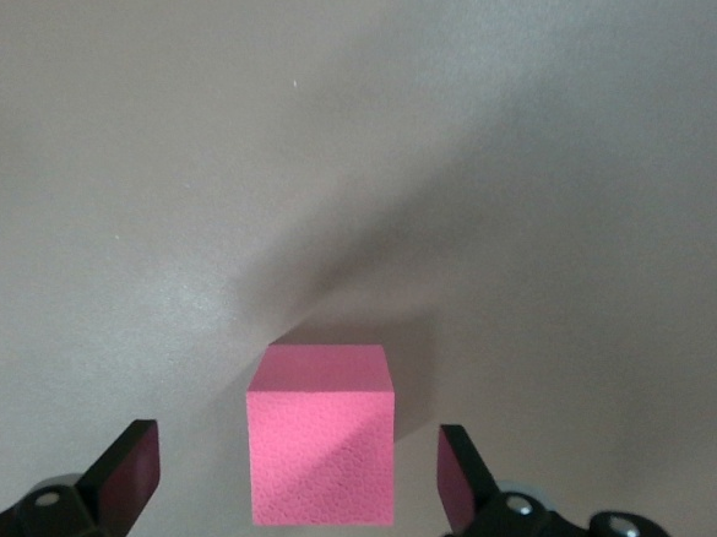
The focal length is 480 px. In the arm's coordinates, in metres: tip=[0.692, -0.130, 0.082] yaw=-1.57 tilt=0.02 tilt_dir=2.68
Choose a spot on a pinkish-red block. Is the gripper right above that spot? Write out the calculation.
Pinkish-red block: at (321, 437)
Where the gripper would land: (303, 416)
Error right in the image ~ 0.007 m
Error up in the image ~ -0.009 m
Image right, in the arm's axes = (cos(yaw), sin(yaw)) = (cos(-1.57), sin(-1.57)) = (0.001, -1.000)
Image up, in the arm's axes = (-sin(yaw), cos(yaw)) = (1.000, 0.001)
Move = error right * image right + error up * image up = 0.007 * (0.001, -1.000) + (-0.009) * (1.000, 0.001) = (-0.009, -0.007) m
Target = tip + move = (0.692, -0.130) + (-0.009, -0.007) = (0.683, -0.137) m
Distance to move = sqrt((-0.009)**2 + (-0.007)**2) = 0.011 m
Lined up (within 0.02 m)? 0.011 < 0.02, so yes
